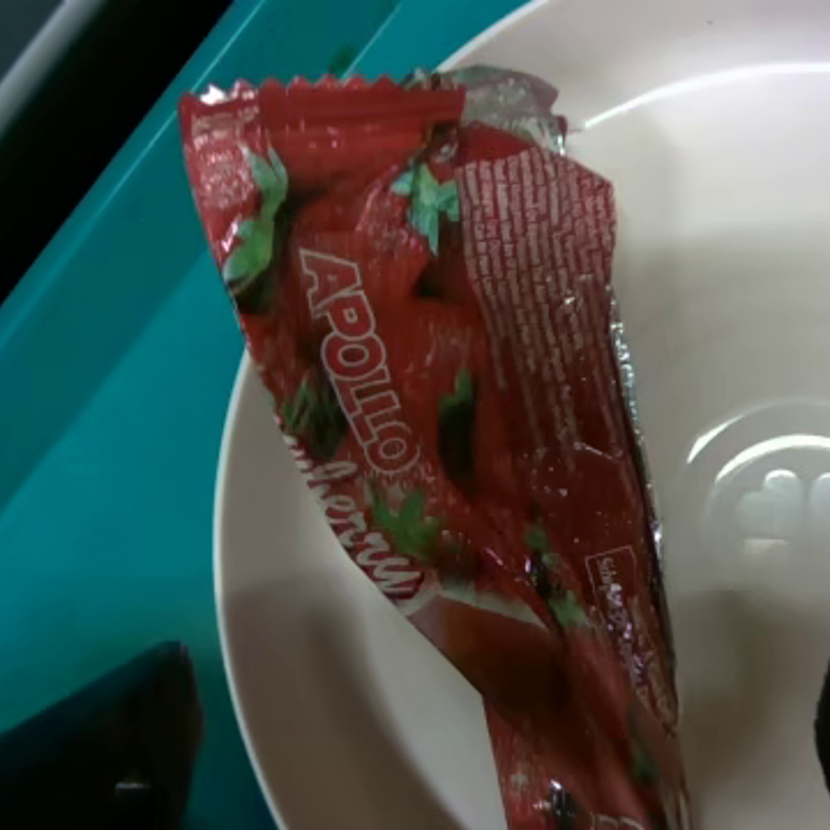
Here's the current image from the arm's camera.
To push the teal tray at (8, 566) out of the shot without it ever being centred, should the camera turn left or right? right
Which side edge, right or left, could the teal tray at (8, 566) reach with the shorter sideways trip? left
